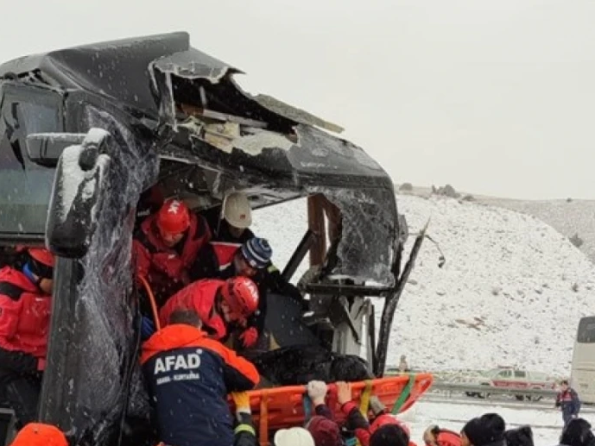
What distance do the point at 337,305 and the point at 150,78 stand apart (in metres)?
2.69

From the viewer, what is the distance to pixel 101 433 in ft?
14.3

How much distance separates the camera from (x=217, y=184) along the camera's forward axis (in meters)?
6.03

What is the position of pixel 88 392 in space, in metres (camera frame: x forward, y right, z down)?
(4.14, -0.93, 0.76)

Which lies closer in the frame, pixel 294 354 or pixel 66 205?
pixel 66 205

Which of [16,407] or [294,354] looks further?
[294,354]

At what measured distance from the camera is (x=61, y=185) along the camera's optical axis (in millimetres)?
3610

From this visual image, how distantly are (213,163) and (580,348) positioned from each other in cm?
2386

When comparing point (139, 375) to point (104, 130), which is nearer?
point (104, 130)

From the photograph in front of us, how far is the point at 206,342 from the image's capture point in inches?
189

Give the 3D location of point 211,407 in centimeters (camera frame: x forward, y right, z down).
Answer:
(465, -43, 92)

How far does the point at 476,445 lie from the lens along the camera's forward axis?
15.3 ft

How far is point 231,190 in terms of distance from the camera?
6.11m

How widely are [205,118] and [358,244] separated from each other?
1.52m

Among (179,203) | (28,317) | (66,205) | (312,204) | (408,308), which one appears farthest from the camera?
(408,308)

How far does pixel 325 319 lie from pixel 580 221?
61109 millimetres

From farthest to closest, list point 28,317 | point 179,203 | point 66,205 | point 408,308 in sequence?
point 408,308, point 179,203, point 28,317, point 66,205

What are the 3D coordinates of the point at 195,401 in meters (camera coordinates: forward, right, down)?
(4.63, -0.51, 0.89)

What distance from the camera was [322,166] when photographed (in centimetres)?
578

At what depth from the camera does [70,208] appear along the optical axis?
359 centimetres

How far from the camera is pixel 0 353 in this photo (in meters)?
4.42

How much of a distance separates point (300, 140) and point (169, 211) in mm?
926

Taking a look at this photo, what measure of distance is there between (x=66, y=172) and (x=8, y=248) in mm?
1193
